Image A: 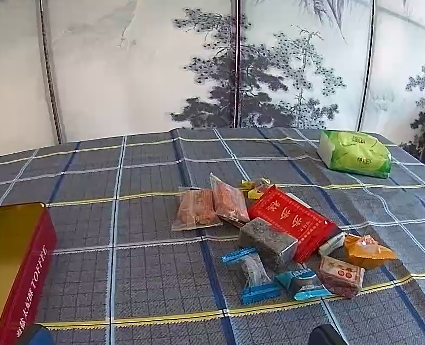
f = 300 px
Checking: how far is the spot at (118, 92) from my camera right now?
770 mm
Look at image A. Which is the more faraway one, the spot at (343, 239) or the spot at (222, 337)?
the spot at (343, 239)
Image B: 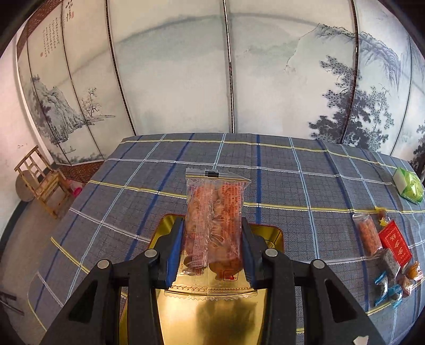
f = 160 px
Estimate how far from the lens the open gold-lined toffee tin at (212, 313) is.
168 mm
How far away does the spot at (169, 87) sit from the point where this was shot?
572 mm
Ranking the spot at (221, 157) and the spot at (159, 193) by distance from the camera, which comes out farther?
the spot at (221, 157)
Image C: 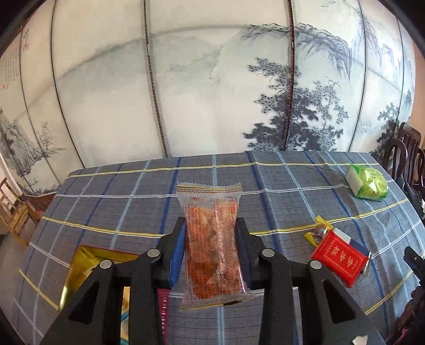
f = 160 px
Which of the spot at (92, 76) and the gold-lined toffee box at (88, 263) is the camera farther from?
the spot at (92, 76)
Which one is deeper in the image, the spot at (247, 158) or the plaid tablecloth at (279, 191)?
the spot at (247, 158)
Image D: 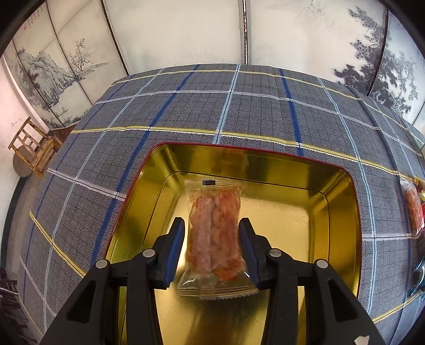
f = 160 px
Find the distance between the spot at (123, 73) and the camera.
539 mm
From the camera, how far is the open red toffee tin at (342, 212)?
105 mm
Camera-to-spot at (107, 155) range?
209 mm
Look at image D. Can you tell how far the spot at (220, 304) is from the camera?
109 mm
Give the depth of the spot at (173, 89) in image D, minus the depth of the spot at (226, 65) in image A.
-511 mm
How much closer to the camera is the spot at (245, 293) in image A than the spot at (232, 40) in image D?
111 mm
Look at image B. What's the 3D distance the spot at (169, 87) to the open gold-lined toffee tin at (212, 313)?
709 mm
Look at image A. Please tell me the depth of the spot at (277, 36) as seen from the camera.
792 mm
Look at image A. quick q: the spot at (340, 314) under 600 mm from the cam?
yes
